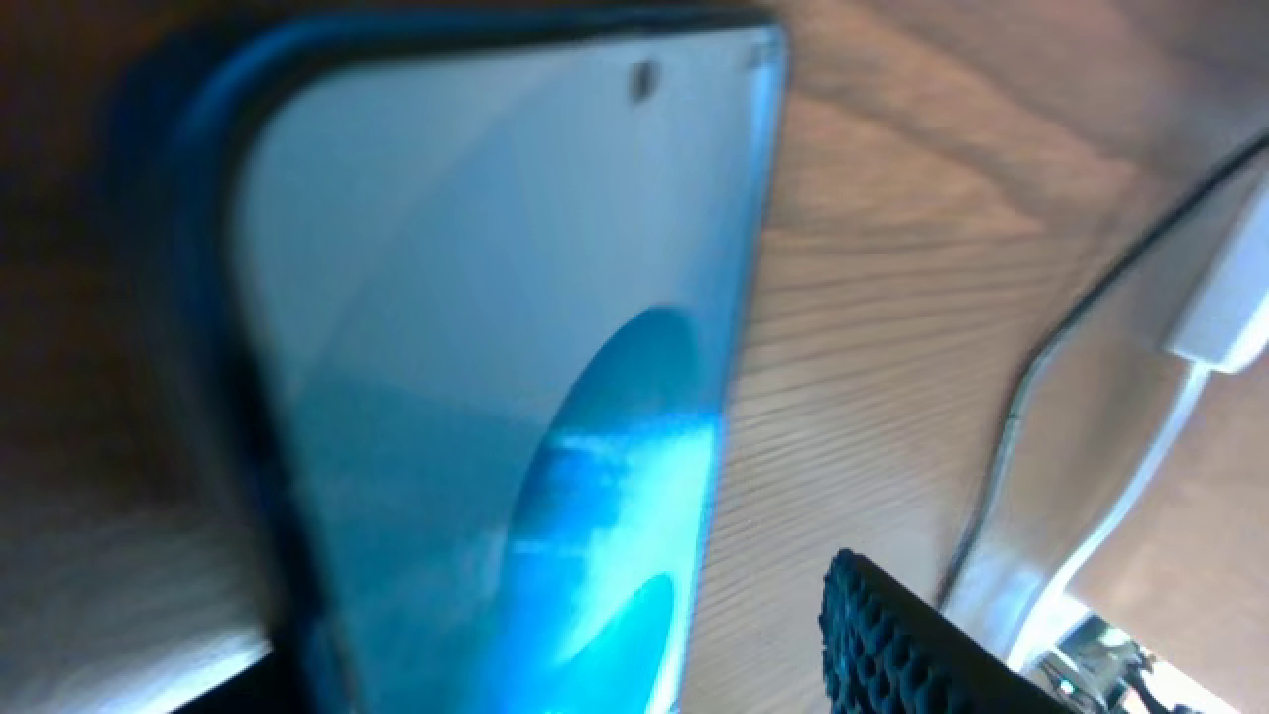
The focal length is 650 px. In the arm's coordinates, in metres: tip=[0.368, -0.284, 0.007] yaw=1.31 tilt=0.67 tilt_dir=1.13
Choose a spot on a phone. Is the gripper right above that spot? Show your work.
Phone: pixel (457, 197)
Spot straight below the gripper: (601, 550)
Gap right in the image ≈ -0.015 m
Gap up in the image ≈ 0.058 m
Image right, in the arm's axes = (cos(yaw), sin(yaw)) = (cos(1.31), sin(1.31)) = (0.258, 0.966)
Image up, in the arm's axes = (-sin(yaw), cos(yaw)) = (-0.966, 0.258)
Move = gap right · image right + gap up · image up = -0.015 · (0.258, 0.966) + 0.058 · (-0.966, 0.258) = (-0.060, 0.000) m
Target = tip + move = (0.368, -0.284) + (-0.060, 0.000) = (0.308, -0.284) m
Distance to move = √((-0.060)² + 0.000²) = 0.060 m
Lined up (within 0.02 m)? 0.060 ≥ 0.02, so no
